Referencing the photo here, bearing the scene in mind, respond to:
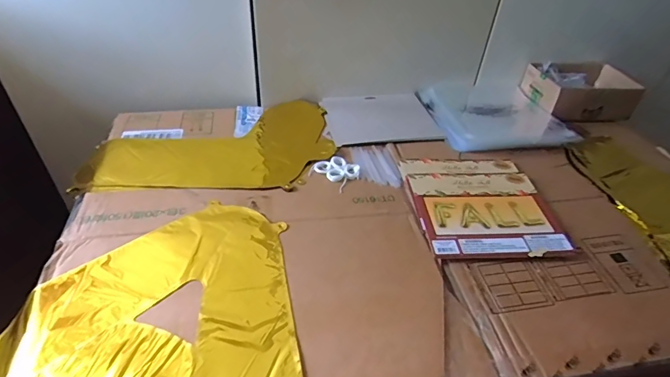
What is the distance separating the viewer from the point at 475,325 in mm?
482

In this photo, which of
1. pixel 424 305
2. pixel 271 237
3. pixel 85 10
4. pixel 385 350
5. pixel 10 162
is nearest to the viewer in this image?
pixel 385 350

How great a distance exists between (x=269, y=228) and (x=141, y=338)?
19.9cm

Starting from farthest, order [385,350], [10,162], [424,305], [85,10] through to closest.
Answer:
[10,162], [85,10], [424,305], [385,350]

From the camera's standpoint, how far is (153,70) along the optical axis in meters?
0.834

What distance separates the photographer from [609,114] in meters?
0.970

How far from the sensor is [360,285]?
1.644 ft

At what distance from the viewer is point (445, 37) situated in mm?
898

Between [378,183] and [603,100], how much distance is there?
0.641 meters

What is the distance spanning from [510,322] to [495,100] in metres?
0.685

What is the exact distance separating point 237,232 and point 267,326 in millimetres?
142

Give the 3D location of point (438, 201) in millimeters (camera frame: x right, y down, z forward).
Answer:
(157, 20, 619)

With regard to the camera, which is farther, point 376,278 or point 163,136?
point 163,136

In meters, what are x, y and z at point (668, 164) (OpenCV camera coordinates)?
(0.672, -0.049, 0.826)

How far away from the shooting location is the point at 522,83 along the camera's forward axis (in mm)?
1005

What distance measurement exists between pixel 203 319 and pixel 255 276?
7.8 centimetres

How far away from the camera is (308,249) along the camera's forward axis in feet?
1.761

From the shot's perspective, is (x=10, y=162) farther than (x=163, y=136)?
Yes

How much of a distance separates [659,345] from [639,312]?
0.053 m

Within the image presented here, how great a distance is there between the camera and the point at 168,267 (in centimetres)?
49.4

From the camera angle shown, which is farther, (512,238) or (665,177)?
(665,177)

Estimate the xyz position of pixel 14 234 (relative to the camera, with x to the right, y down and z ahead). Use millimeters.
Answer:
(-686, 98, 877)

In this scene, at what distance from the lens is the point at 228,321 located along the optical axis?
0.452m
